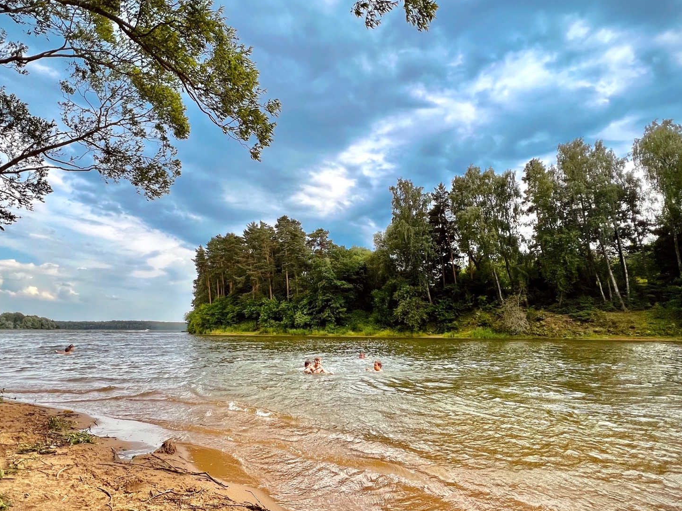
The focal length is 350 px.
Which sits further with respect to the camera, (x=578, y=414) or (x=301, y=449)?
(x=578, y=414)

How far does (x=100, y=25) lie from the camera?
23.5ft

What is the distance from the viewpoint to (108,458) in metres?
5.18

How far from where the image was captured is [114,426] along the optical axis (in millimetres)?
7688

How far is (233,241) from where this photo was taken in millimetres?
58261

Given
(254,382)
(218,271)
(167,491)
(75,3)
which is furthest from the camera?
(218,271)

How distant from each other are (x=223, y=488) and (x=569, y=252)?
36335 millimetres

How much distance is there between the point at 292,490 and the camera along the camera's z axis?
483 cm

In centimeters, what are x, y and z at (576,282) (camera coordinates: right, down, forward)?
(2326, 278, 3625)

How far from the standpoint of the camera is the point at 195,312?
63814 mm

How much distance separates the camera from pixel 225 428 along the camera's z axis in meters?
7.79

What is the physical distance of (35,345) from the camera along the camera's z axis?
37193 millimetres

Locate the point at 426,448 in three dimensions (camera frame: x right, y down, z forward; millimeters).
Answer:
(1488, 3475, 6341)

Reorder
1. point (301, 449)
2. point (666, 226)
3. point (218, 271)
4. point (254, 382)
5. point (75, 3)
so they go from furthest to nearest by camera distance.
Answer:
point (218, 271), point (666, 226), point (254, 382), point (301, 449), point (75, 3)

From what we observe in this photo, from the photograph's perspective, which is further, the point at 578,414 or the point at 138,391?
the point at 138,391

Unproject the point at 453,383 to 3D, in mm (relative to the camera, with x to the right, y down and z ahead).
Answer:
(3788, 4415, 12220)

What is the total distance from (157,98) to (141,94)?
1.77 ft

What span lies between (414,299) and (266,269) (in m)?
26.2

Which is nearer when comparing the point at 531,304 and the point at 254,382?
the point at 254,382

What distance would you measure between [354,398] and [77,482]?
756 cm

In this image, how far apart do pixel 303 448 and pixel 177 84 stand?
804 cm

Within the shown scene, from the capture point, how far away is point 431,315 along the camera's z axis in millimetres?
38486

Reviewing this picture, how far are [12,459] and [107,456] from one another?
1.28 metres
